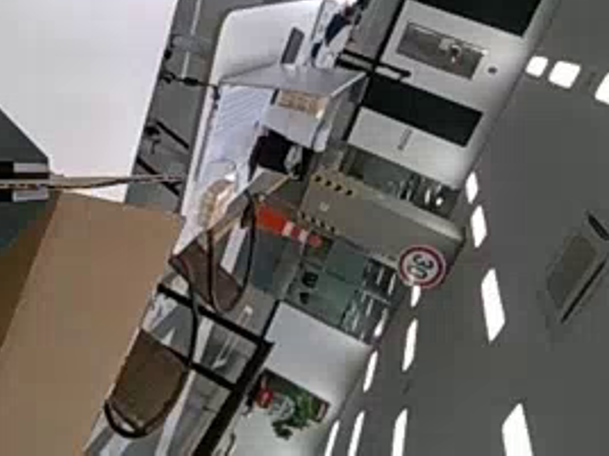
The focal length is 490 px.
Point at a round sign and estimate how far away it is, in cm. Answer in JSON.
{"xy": [421, 264], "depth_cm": 482.9}
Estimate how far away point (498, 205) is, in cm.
673.5
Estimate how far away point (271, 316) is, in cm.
1110.4
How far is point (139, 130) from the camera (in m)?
0.557
